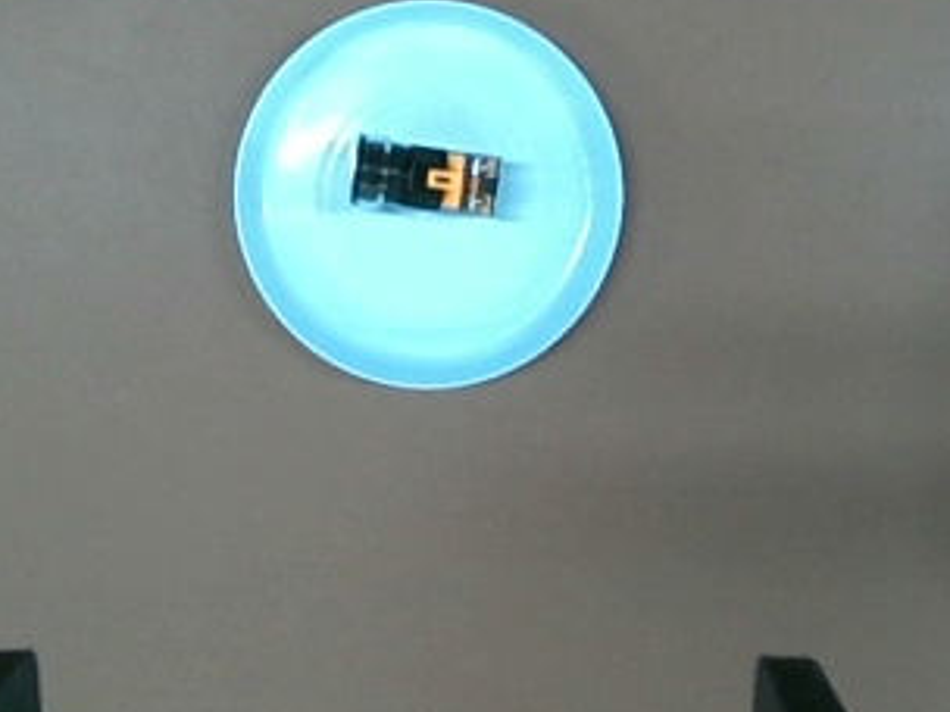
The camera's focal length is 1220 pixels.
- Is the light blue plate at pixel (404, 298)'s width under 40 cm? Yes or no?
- yes
